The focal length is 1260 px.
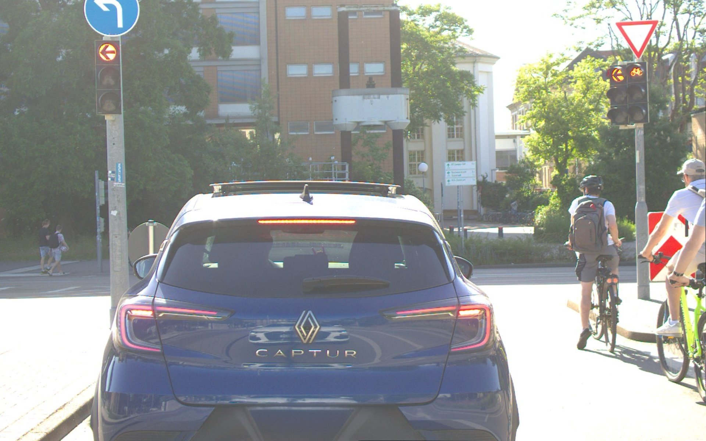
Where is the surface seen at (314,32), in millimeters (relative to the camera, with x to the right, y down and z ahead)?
(-2260, -11525, 79486)

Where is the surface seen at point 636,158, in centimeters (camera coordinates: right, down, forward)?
(891, -177, 3926)

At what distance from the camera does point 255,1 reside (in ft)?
261

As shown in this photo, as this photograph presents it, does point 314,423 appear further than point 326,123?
No

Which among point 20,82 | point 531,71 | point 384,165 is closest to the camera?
point 20,82

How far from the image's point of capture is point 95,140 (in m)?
51.2

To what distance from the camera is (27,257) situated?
167 feet

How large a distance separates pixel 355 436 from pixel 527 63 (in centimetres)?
7493

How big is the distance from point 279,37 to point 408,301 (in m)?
75.5

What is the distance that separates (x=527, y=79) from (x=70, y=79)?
3615 centimetres

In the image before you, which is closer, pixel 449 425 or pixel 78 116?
pixel 449 425

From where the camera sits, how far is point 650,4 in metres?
69.5

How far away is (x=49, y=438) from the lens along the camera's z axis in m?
7.54

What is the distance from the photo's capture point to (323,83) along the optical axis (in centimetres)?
7949

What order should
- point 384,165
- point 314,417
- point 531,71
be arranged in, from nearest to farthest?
point 314,417 < point 384,165 < point 531,71

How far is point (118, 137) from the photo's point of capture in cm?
5505

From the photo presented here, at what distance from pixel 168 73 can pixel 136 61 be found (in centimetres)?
859

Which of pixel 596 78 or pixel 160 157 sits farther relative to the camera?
pixel 596 78

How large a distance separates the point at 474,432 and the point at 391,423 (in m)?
0.34

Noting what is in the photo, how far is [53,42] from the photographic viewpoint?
50020 mm

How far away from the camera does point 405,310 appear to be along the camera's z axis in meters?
4.97

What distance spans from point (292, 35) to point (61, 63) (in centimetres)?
3027

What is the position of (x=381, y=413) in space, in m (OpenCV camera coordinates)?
(0.12, 0.76, 4.85)
